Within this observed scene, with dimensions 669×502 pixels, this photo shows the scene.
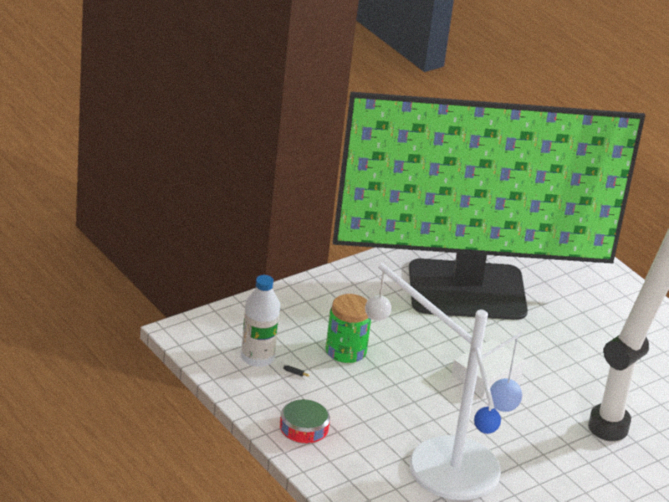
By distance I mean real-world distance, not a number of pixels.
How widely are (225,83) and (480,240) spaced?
1.016 meters

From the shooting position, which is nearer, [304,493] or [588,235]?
[304,493]

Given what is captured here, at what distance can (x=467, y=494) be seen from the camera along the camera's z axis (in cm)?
343.1

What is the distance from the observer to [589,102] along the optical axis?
248.23 inches

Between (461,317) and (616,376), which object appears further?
(461,317)

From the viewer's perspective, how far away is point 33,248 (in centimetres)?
540.7

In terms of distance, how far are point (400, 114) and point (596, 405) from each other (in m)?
0.622

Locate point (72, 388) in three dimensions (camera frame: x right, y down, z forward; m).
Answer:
(-0.630, 0.331, 4.955)

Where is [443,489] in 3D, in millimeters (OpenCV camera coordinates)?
(182, 398, 3433)

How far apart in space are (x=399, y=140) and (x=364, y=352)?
1.273ft

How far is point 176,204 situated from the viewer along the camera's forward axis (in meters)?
5.003

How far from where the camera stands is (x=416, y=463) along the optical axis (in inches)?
137.08

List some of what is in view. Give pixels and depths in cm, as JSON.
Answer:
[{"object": "monitor", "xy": [483, 191], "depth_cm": 378.9}]

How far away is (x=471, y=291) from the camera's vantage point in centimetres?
390.7

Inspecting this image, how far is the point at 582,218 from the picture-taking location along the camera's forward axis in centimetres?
382.9

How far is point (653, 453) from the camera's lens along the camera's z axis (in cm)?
358.6

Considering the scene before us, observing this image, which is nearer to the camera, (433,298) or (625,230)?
(433,298)

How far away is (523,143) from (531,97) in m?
2.593
